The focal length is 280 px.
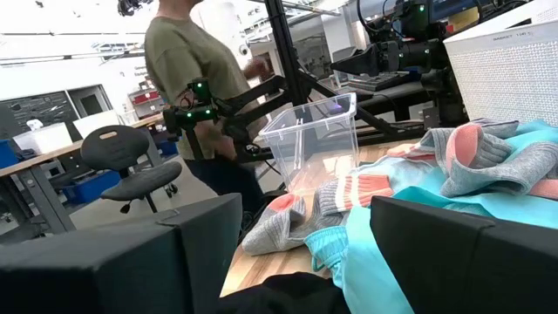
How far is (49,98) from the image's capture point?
4.44 meters

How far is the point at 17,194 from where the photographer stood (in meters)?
2.23

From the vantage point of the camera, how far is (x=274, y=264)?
1.319ft

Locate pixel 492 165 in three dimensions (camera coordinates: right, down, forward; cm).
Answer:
(21.0, 0.6, 27.9)

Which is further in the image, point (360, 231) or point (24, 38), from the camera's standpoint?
point (24, 38)

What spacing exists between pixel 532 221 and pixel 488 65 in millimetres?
349

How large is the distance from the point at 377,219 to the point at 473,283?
38mm

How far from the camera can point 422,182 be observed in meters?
0.35

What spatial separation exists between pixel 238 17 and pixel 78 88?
9.457 ft

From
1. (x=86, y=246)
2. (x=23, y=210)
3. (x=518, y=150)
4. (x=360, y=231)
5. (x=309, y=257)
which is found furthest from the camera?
(x=23, y=210)

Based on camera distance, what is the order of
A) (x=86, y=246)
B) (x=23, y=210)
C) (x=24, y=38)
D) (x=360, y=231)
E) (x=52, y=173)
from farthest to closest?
1. (x=24, y=38)
2. (x=52, y=173)
3. (x=23, y=210)
4. (x=360, y=231)
5. (x=86, y=246)

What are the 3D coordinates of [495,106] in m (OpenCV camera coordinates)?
(0.363, -0.088, 0.473)

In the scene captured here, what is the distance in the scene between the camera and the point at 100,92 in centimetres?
481.2

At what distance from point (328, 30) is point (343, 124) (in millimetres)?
4816

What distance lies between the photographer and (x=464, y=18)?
1.07 metres

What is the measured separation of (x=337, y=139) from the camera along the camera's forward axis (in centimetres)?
51.8

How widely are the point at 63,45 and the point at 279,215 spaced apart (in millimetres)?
5567

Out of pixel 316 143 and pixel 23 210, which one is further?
pixel 23 210

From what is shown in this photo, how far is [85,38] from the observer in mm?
4520

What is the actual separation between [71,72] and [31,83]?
1.750ft

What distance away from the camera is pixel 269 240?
42.2cm

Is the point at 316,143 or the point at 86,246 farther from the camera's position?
the point at 316,143

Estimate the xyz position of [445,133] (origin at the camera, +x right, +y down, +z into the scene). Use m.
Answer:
(0.195, -0.029, 0.331)
